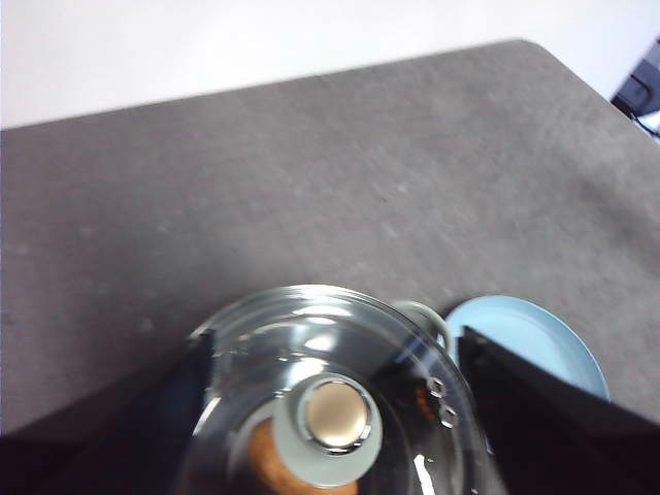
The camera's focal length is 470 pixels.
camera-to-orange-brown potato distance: 13.7 inches
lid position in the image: (310, 330)
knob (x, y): (332, 427)
